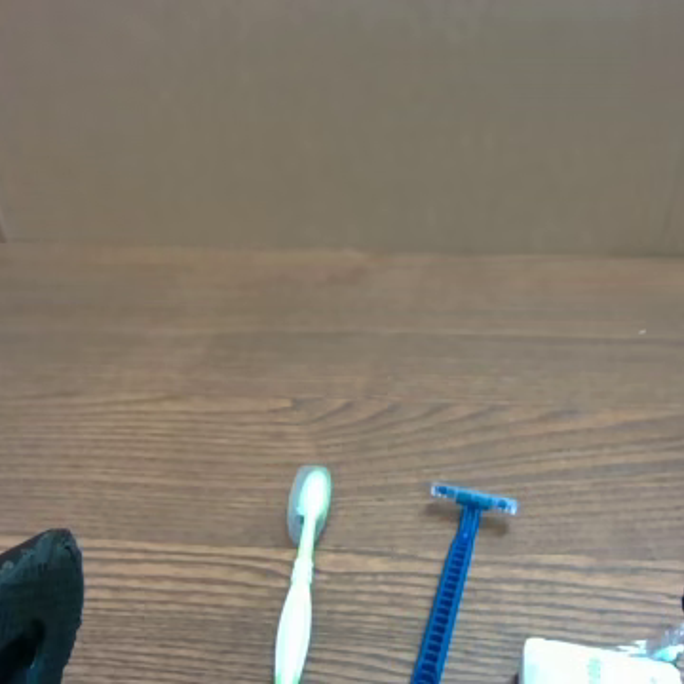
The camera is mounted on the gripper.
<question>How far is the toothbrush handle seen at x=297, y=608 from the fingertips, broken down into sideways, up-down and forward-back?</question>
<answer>Left 3.8 centimeters, down 14.1 centimeters, forward 11.2 centimeters.</answer>
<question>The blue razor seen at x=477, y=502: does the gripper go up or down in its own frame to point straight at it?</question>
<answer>Down.</answer>
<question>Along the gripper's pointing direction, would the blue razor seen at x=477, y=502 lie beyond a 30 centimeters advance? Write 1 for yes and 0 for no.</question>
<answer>0</answer>
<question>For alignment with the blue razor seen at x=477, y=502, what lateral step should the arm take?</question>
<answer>Right 4.4 centimeters.</answer>
